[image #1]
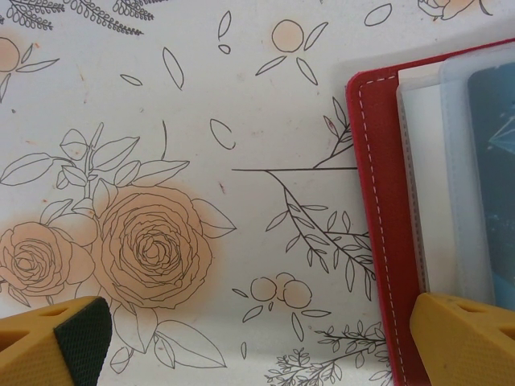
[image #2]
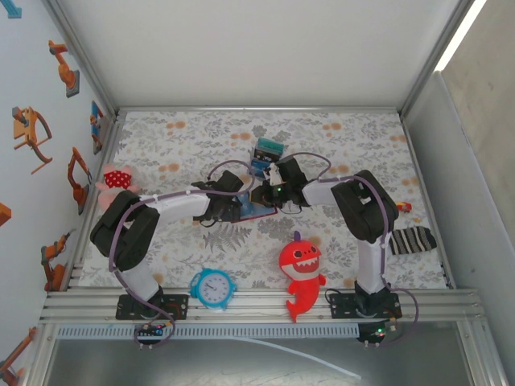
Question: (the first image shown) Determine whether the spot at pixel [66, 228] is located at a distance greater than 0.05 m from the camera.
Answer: Yes.

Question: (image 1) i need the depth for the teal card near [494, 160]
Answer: 0.081 m.

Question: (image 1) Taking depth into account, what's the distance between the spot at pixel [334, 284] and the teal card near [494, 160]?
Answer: 0.055 m.

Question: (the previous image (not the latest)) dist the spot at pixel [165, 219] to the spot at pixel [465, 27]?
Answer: 0.103 m.

